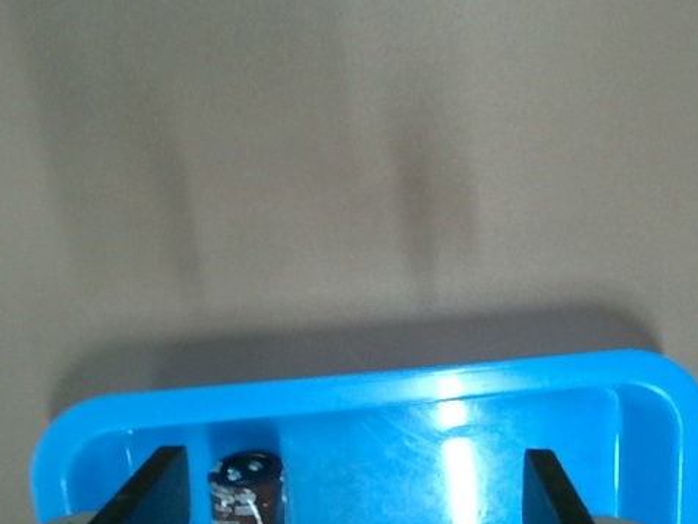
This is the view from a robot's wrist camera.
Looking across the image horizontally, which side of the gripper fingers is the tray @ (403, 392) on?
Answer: right
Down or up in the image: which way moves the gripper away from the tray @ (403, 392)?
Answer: down
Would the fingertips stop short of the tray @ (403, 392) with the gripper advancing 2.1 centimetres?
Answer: yep
